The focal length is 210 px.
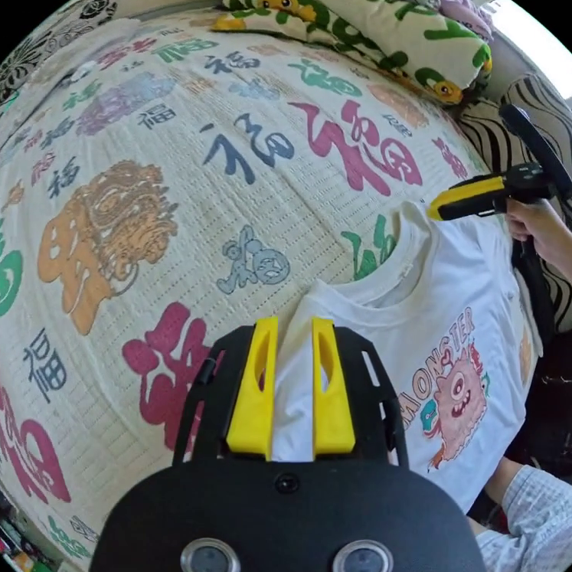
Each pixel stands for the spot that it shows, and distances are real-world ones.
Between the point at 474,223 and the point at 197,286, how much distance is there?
0.476 m

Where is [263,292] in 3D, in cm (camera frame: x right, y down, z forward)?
(-1.9, 0.5, 18.4)

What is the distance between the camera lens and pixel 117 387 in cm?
13.7

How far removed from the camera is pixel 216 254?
7.18 inches

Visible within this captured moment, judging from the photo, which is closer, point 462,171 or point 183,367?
point 183,367

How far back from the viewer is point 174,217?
0.181m

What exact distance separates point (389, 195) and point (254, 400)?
0.277 meters

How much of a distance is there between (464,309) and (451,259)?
0.076 meters

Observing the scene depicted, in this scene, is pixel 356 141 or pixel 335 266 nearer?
pixel 335 266

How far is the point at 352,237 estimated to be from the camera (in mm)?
215

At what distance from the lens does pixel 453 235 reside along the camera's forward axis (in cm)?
27.3

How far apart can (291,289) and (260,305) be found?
31 millimetres

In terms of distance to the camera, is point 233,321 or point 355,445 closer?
point 355,445

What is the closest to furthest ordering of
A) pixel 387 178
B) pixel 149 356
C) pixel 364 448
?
1. pixel 364 448
2. pixel 149 356
3. pixel 387 178

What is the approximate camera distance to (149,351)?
0.152m

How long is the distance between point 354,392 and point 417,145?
45.5 centimetres

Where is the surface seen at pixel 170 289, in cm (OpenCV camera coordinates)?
(-9.8, 0.0, 16.7)

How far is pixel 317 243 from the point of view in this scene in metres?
0.205

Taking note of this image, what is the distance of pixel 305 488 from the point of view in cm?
3.8

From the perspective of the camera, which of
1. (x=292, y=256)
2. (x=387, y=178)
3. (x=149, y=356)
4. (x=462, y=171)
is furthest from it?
(x=462, y=171)

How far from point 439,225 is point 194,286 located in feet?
1.042

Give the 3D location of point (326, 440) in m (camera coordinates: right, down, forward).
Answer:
(0.013, 0.048, 0.055)

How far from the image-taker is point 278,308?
0.184 meters
